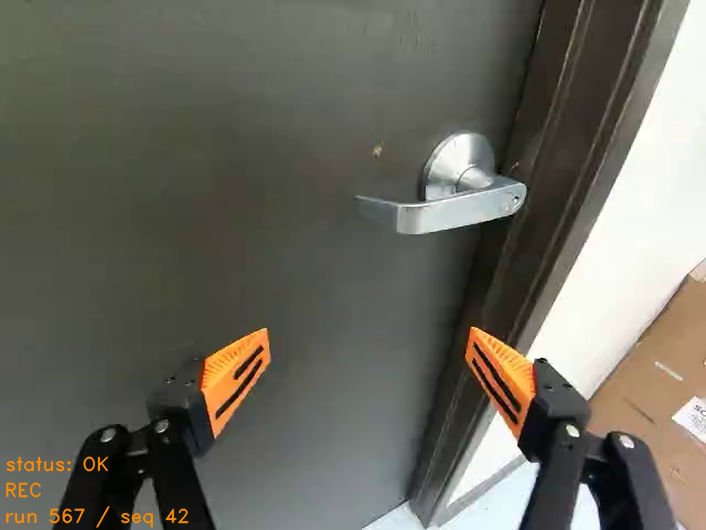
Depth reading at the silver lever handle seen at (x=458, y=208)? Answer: 19.9 cm
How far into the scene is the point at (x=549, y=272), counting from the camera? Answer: 27.9 cm
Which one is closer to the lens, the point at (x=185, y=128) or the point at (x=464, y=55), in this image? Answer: the point at (x=185, y=128)
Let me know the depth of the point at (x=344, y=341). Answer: 30.9 cm
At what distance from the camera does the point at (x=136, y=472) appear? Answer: 10.1 cm
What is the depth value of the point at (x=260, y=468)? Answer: 34.9 cm
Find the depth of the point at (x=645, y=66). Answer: 18.5 cm
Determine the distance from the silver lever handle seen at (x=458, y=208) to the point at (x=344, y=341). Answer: 19.4 cm
